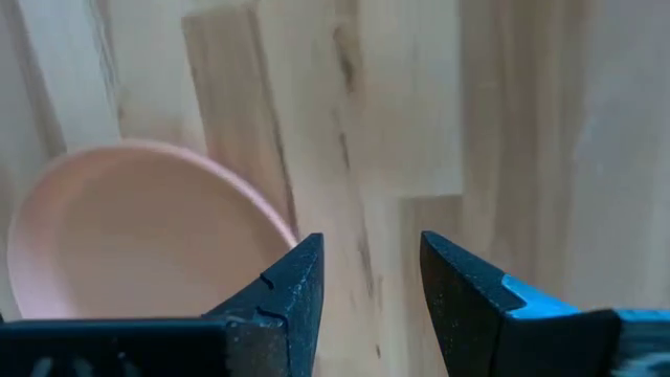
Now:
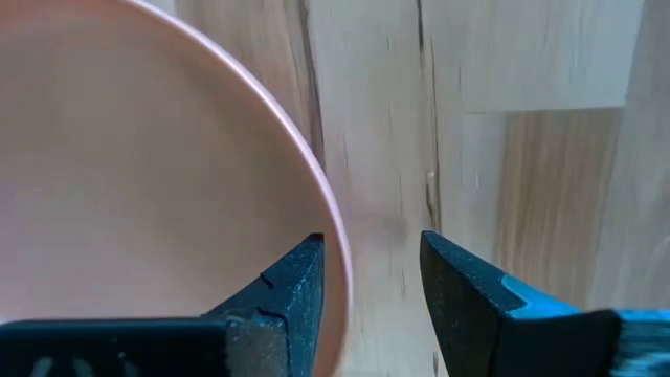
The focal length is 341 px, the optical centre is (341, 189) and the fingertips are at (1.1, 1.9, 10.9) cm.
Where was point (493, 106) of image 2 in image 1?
[392, 195]
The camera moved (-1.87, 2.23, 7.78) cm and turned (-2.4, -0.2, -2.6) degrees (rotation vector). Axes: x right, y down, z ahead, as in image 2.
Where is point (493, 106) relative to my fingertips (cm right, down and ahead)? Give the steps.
In image 1: (392, 195)
Lens distortion: small
With the camera's turn undone = (392, 195) rotated by (2.4, 0.2, 2.6) degrees = (393, 183)
Disparity in x = 393 - 493 = -100 px
Pixels from centre = 393 - 341 = 52 px
Depth = (focal length * move right - pixels from centre * move ahead) / disparity = (341 * (-1.87) - 52 * 7.78) / (-100) = (-637.67 - 404.56) / (-100) = -1042.23 / (-100) = 10.4 cm
Right of the camera = (x - centre x) * depth / focal length = (493 - 341) * 10.4 / 341 = 4.6 cm
Down from the camera = (y - centre y) * depth / focal length = (106 - 189) * 10.4 / 341 = -2.5 cm
Offset = (right, down, depth) - fingertips = (4.6, -2.5, 10.4) - (1.1, 1.9, 10.9) = (3.5, -4.4, -0.5) cm
If I closed now, would that point be between the fingertips? no
